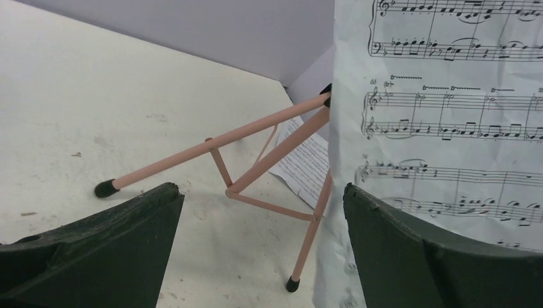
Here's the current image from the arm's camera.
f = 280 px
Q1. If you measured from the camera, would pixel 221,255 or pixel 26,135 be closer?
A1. Pixel 26,135.

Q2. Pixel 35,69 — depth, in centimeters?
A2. Approximately 38.3 centimetres.

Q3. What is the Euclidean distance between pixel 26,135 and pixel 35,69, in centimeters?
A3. Approximately 11.6 centimetres.

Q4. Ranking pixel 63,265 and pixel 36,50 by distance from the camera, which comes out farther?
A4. Pixel 36,50.

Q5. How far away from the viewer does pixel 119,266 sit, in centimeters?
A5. Approximately 9.0 centimetres.

